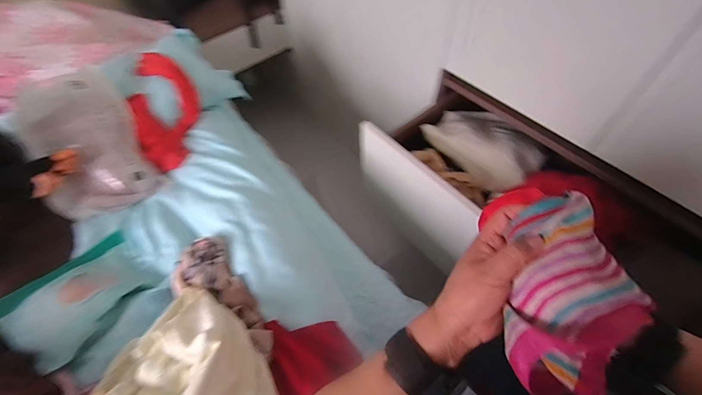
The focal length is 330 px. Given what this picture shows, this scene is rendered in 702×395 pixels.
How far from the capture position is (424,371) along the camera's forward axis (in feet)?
0.926

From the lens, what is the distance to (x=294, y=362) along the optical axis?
0.475 meters

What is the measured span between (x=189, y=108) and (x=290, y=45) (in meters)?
0.743

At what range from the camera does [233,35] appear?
130.8cm

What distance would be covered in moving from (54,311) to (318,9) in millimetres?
1185

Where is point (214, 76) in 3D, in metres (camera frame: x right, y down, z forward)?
(-0.382, -0.340, 0.925)

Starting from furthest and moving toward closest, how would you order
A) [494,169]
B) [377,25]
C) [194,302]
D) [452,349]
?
[377,25]
[494,169]
[194,302]
[452,349]

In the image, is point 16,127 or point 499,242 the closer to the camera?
point 499,242

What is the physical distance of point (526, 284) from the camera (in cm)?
26.2

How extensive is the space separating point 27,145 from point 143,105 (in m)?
0.233

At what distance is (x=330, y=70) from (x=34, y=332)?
4.088 ft

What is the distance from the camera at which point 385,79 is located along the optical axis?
1263mm

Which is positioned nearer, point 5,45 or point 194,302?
point 194,302

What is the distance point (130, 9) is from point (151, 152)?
2.844 feet

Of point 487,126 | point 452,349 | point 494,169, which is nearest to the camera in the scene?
point 452,349

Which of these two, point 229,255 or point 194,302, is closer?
point 194,302

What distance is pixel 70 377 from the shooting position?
0.517m

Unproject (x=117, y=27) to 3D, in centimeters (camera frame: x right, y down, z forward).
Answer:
(-76.1, -55.5, 107.5)

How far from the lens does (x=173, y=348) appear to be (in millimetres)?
471

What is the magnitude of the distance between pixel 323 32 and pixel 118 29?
2.278 feet

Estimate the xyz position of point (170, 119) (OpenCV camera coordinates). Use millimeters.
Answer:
(-442, -191, 806)

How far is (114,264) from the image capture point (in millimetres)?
641

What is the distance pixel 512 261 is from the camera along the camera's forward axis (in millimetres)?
263
